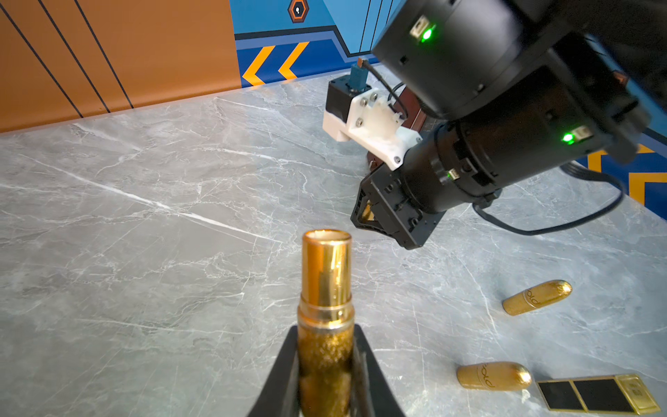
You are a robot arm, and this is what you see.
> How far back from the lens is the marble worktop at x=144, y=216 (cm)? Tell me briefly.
Roughly 28.5 cm from the viewpoint.
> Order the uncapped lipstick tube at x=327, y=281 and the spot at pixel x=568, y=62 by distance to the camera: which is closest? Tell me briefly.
The uncapped lipstick tube at x=327, y=281, by the look of it.
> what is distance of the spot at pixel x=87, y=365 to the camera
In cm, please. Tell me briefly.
20.0 cm or so.
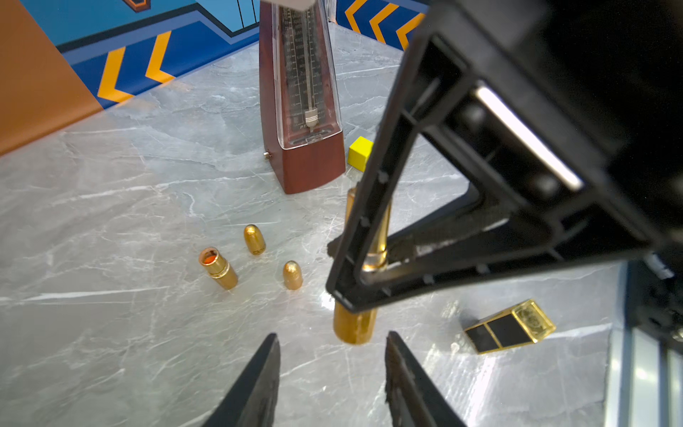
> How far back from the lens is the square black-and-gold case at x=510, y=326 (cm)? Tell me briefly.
Roughly 18.4 cm from the viewpoint.
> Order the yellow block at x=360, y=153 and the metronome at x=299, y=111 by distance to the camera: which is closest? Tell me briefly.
The metronome, by the look of it.
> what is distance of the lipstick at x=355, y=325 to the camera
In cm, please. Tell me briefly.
9.4 cm or so.
